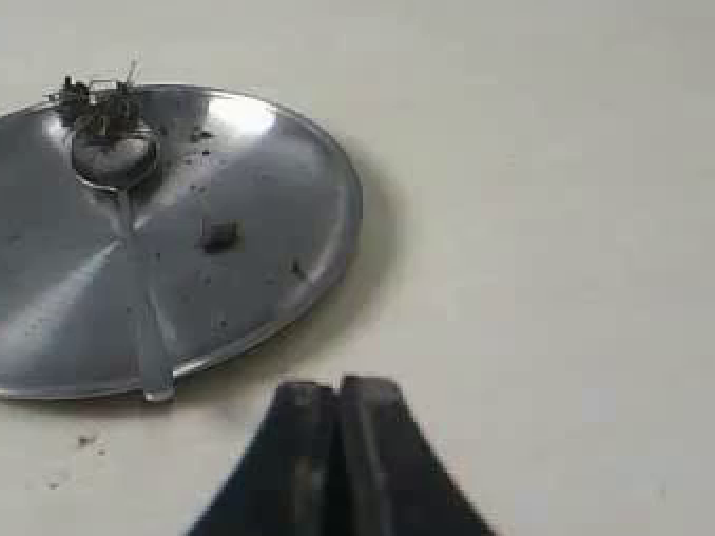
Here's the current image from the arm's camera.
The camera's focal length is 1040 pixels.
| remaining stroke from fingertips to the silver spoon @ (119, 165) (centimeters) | 33.2 |
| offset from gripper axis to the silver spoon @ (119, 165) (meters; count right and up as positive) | [-0.095, -0.084] |
